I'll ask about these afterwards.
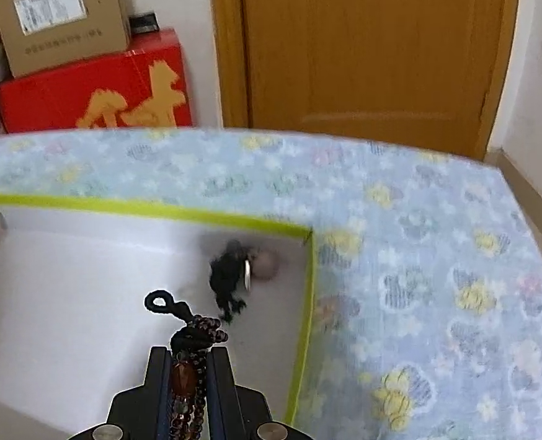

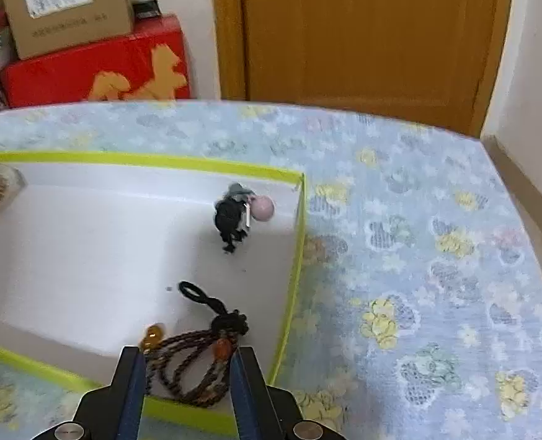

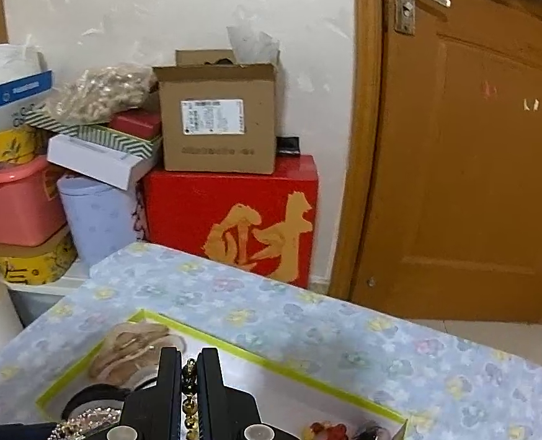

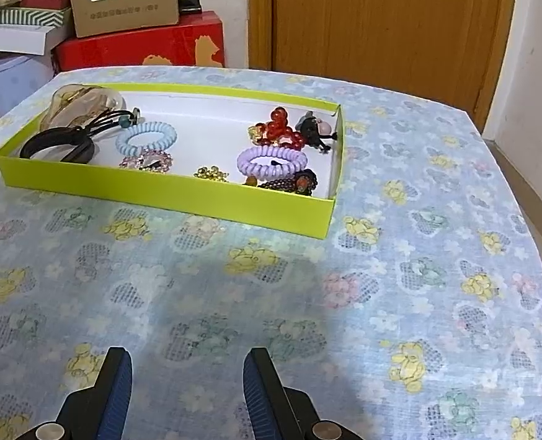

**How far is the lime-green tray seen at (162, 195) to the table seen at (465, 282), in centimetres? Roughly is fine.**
22 centimeters

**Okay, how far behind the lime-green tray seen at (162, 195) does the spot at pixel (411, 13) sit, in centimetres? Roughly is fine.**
73 centimeters

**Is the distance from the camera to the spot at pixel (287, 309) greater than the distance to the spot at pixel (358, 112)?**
no

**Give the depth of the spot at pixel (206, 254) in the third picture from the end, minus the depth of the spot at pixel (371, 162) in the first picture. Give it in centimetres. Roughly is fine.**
-9 centimeters

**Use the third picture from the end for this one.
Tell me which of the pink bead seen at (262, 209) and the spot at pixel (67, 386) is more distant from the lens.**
the pink bead seen at (262, 209)

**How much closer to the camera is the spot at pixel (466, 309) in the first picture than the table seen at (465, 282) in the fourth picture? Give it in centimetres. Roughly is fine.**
3 centimeters

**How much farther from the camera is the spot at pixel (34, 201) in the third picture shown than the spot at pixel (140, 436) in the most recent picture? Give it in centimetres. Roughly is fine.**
62 centimeters

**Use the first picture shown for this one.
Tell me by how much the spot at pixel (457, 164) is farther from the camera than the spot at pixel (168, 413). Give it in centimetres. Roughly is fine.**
24 centimeters

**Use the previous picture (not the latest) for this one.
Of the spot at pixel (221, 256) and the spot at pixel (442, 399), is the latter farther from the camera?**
no

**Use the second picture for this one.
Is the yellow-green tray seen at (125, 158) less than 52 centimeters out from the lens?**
yes

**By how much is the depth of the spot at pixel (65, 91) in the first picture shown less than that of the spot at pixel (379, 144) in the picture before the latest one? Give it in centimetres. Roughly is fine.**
27 centimeters

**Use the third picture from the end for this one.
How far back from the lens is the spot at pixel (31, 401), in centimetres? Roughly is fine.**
14 centimeters

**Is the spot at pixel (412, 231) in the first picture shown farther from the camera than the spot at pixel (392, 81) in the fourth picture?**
no

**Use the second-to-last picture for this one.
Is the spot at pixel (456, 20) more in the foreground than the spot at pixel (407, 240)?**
yes

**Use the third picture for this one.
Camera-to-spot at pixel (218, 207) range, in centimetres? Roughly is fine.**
86 centimeters

